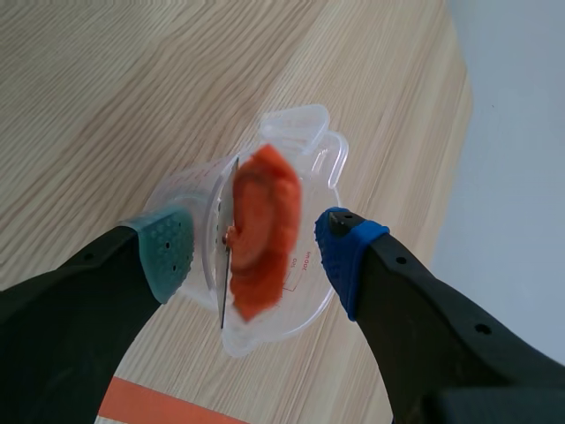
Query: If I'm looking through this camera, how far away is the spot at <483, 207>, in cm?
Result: It's 82.4 centimeters away.
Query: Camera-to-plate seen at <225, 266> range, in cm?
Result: The depth is 13.3 centimeters.
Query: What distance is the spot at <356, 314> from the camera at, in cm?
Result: Somewhere near 9.0 centimeters.
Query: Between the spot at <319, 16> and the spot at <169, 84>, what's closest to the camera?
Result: The spot at <169, 84>, it seems.
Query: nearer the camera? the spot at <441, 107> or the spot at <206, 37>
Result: The spot at <206, 37> sits closer.
